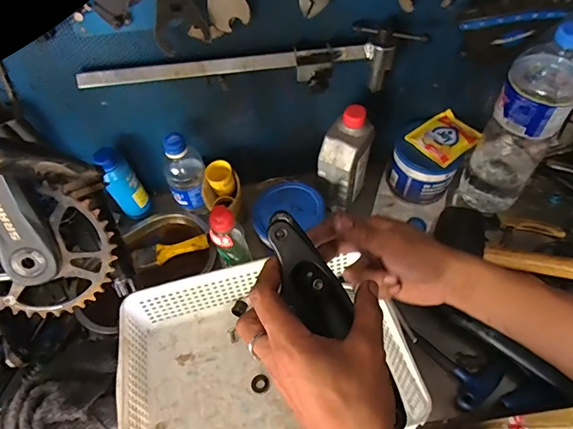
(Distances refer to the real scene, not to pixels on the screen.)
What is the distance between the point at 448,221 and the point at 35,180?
1.749 ft

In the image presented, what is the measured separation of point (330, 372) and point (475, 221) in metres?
0.466

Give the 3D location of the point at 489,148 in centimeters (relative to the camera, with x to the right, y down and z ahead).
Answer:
(33.3, -10.8, 71.8)

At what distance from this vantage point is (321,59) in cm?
54.4

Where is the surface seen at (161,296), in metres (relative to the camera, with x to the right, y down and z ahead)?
(-0.169, 0.111, 0.593)

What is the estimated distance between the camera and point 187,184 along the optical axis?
0.663m

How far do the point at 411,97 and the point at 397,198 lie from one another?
0.166 m

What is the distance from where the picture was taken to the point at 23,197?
36.8 cm

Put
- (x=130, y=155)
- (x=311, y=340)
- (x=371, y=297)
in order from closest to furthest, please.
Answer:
(x=311, y=340), (x=371, y=297), (x=130, y=155)

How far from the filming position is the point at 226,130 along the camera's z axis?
2.225 ft

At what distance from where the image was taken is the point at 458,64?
24.49 inches

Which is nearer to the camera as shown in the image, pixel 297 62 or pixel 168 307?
pixel 297 62

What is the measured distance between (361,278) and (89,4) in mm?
407

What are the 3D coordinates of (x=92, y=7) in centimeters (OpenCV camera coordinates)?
(-20.7, -22.2, 46.9)

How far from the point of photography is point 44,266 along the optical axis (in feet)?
1.292

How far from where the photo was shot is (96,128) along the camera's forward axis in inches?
24.53

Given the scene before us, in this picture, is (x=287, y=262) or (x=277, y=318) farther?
(x=287, y=262)

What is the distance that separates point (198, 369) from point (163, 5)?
447mm

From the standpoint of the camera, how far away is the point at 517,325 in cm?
40.1

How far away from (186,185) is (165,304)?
0.584 feet

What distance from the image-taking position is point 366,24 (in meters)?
0.549

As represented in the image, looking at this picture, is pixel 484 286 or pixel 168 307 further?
pixel 168 307

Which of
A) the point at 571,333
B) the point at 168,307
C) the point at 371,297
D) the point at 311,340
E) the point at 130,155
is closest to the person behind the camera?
the point at 311,340
